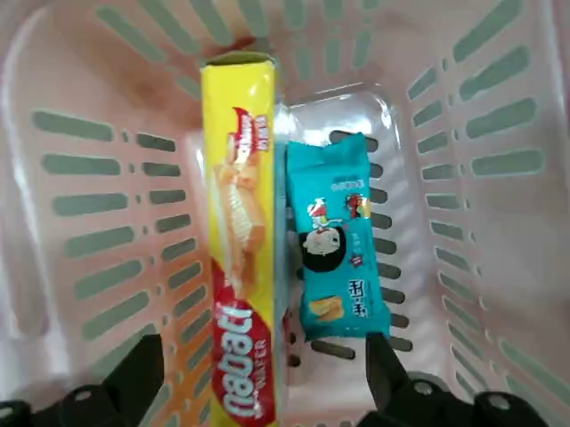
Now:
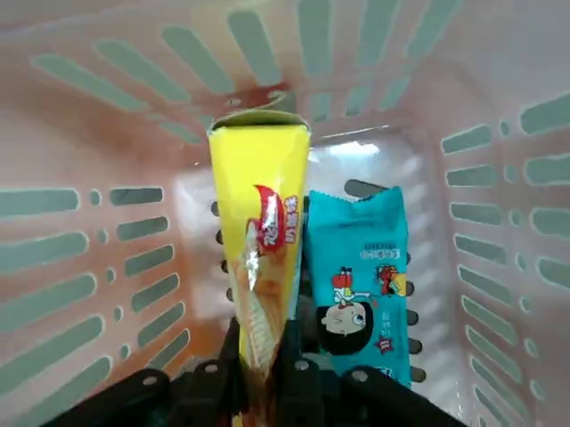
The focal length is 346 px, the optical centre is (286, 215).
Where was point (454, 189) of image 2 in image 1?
[418, 128]
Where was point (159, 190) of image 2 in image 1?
[173, 143]
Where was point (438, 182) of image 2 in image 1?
[407, 127]
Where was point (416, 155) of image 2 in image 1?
[388, 106]
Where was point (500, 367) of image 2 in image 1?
[458, 269]
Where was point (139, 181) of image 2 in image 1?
[157, 131]
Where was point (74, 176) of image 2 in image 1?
[110, 116]
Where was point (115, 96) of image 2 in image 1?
[144, 45]
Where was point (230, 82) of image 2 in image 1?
[230, 33]
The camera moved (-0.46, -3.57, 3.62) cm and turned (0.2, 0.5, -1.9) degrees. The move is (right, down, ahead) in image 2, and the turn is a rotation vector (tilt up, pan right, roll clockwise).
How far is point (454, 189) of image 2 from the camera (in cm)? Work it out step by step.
In image 1: (418, 128)
Lens distortion: small
Without the rotation = (418, 128) rotated by (-0.2, -0.5, 1.9) degrees = (417, 134)
Parallax in y = 134 - 189 = -55 px
Pixels from centre = 134 - 215 = -81 px
Depth = (focal length * move down - pixels from centre * move ahead) / parallax = (346 * (-3.57) - (-81) * 3.62) / (-55) = (-1235.22 - (-293.22)) / (-55) = -942 / (-55) = 17.1 cm
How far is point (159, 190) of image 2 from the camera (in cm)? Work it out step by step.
In image 1: (173, 143)
Lens distortion: small
Without the rotation = (173, 143) rotated by (-0.2, -0.5, 1.9) degrees = (172, 140)
Parallax in y = 140 - 190 = -50 px
Pixels from centre = 140 - 215 = -75 px
Depth = (focal length * move down - pixels from centre * move ahead) / parallax = (346 * (-3.57) - (-75) * 3.62) / (-50) = (-1235.22 - (-271.5)) / (-50) = -963.72 / (-50) = 19.3 cm
